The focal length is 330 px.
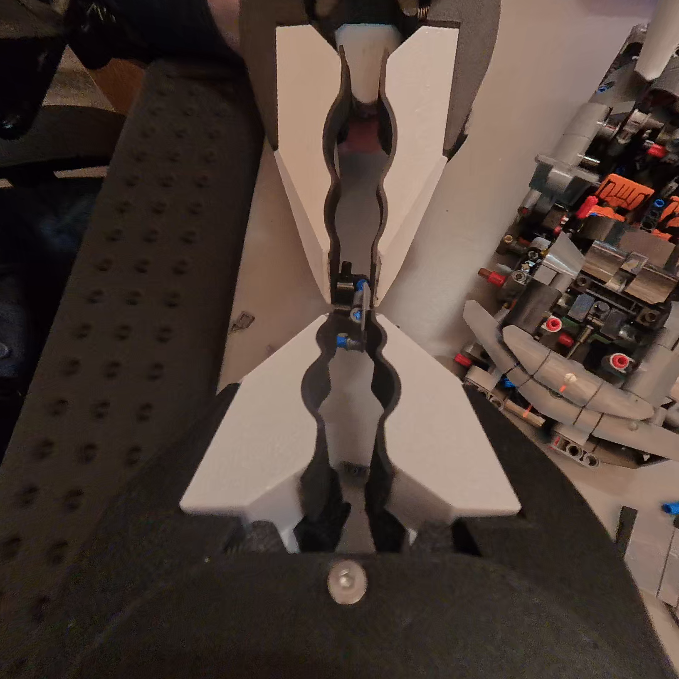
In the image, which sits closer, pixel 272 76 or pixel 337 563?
pixel 337 563

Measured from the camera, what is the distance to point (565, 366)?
0.145 metres

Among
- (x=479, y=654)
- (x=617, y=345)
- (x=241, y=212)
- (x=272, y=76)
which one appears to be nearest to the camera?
(x=479, y=654)

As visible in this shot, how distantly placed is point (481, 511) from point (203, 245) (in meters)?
0.208

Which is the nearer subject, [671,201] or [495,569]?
[495,569]

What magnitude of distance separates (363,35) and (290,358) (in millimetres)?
137

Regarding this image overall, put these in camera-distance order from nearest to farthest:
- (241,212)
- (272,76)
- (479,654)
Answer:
(479,654), (272,76), (241,212)

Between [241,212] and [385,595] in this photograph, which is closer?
[385,595]

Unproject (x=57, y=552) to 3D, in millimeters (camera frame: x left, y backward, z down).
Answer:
(129, -155, 98)

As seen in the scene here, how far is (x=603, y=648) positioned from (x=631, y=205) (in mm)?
229

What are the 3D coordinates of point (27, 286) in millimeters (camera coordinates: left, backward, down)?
(224, -252, -38)

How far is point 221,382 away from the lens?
0.659 ft

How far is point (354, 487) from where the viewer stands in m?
0.173

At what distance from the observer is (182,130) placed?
247 mm

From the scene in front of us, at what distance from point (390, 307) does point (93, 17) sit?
0.304m

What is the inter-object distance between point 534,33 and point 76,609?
43.1 cm

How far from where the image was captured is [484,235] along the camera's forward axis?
22.2cm

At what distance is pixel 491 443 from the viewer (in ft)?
0.245

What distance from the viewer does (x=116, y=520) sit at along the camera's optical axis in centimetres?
6.1

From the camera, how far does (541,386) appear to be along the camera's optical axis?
152 millimetres

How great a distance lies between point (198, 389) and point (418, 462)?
0.150 metres

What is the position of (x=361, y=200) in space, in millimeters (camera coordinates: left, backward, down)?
(-16, -239, -98)

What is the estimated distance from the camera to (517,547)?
5.5 cm
